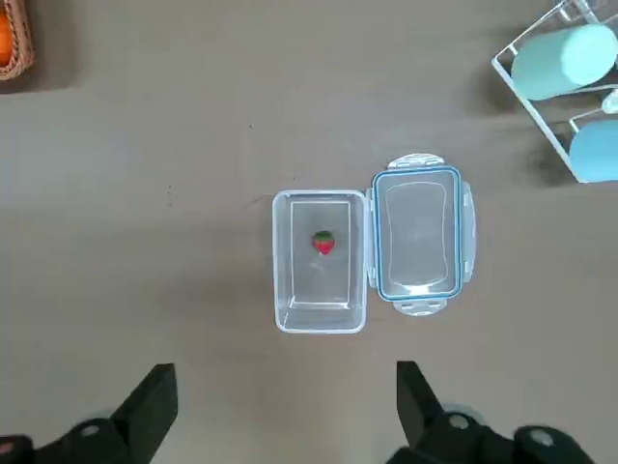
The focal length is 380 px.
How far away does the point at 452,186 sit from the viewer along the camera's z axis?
55.2 cm

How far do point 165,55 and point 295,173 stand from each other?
255 millimetres

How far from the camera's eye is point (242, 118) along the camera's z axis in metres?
0.552

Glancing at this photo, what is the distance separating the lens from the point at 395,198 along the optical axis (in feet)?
1.838

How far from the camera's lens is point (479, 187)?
0.555m

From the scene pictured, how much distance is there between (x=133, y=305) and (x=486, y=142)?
0.603 metres

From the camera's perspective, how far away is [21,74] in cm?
55.4

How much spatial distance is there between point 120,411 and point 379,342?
535 mm

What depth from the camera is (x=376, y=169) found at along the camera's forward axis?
557 millimetres

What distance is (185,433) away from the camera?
64.0 cm

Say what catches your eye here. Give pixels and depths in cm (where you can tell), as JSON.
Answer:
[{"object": "clear plastic box", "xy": [319, 262]}, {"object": "tiny red strawberry", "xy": [323, 243], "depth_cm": 55.4}]

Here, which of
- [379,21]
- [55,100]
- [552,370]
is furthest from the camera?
[552,370]

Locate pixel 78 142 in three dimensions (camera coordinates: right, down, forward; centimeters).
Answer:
(-35.4, -13.9, 56.7)

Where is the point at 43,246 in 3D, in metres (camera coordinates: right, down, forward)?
(-0.428, 0.020, 0.595)

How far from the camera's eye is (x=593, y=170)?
0.473 m

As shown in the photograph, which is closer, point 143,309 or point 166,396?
point 166,396

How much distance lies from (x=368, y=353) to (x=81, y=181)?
527 millimetres

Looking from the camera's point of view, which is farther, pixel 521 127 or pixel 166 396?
pixel 521 127
